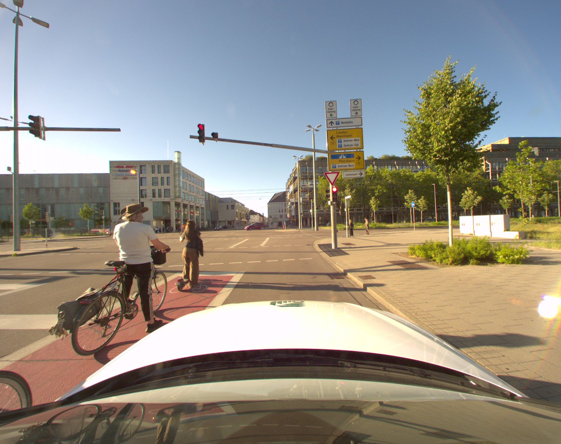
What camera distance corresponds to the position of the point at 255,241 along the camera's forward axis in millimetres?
16508

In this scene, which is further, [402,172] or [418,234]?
[402,172]

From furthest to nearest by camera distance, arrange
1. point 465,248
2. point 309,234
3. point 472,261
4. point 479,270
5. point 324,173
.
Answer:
point 309,234 → point 324,173 → point 465,248 → point 472,261 → point 479,270

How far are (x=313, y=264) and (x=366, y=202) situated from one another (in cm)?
5541

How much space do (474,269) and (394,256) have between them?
2.50 meters

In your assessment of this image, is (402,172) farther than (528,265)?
Yes

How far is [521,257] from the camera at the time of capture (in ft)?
18.7

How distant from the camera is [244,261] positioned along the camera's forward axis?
800 cm

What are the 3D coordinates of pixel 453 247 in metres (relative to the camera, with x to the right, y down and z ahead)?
(5.70, 0.89, 7.09)

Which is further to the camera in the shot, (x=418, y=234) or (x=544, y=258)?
(x=418, y=234)

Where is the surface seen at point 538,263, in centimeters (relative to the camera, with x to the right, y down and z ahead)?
(685, 112, 565)

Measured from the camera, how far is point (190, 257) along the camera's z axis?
5.16 metres

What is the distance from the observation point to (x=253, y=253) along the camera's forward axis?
10057 millimetres

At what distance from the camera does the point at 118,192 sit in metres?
60.4

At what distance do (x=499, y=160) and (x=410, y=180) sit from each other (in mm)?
38547

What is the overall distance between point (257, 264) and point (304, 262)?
67.7 inches

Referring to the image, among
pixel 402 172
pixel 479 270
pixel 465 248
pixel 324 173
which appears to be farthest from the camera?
pixel 402 172

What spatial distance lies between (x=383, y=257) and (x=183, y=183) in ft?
240

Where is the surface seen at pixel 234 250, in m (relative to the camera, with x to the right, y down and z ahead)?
(-2.66, 1.59, 11.31)

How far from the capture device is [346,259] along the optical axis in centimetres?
812

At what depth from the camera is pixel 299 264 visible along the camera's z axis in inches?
289

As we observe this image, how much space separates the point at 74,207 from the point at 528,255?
85552 millimetres

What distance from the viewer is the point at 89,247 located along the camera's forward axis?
15.3 metres
